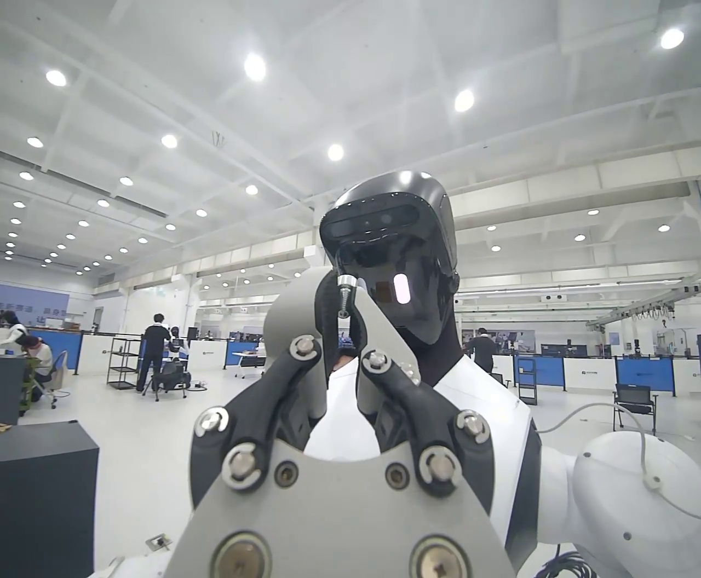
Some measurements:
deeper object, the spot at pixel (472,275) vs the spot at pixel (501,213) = The spot at pixel (472,275).
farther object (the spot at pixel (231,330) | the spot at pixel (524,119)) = The spot at pixel (231,330).
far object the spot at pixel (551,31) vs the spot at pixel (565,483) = The spot at pixel (551,31).
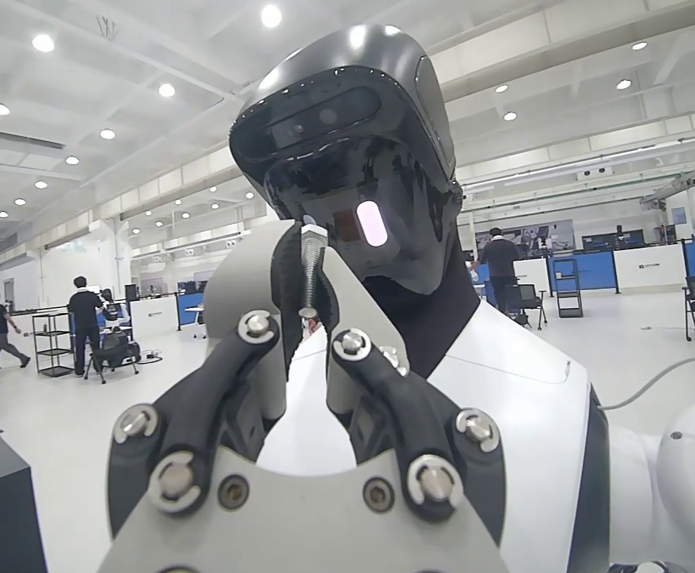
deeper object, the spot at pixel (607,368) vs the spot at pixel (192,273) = The spot at pixel (192,273).
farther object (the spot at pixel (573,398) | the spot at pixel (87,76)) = The spot at pixel (87,76).
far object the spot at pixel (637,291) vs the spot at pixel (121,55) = The spot at pixel (637,291).
